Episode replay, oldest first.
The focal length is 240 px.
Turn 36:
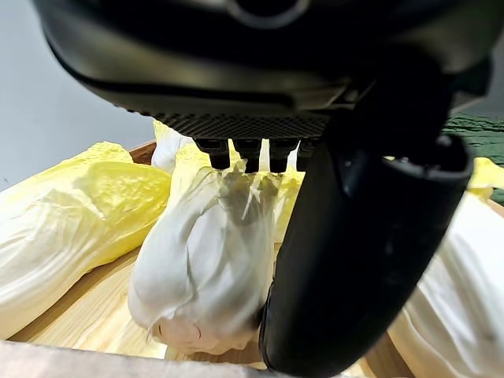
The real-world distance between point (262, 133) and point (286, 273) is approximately 4.7 cm.
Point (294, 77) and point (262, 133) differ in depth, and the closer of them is point (294, 77).
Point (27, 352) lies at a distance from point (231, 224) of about 9.0 cm.
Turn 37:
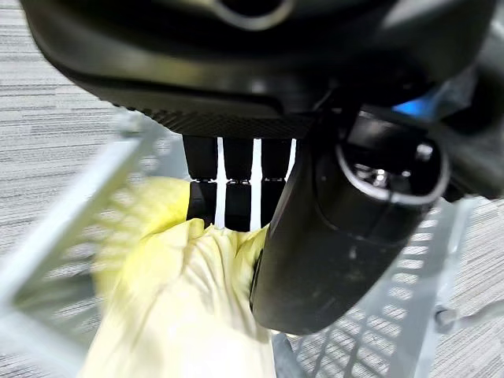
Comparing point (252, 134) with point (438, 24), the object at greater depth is point (252, 134).
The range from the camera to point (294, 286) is 6.7 cm.
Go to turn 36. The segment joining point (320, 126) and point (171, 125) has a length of 4.7 cm.
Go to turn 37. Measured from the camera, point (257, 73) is 4.7 cm away.
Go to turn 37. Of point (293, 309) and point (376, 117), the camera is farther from point (293, 309).
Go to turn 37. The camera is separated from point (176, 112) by 6.7 cm.
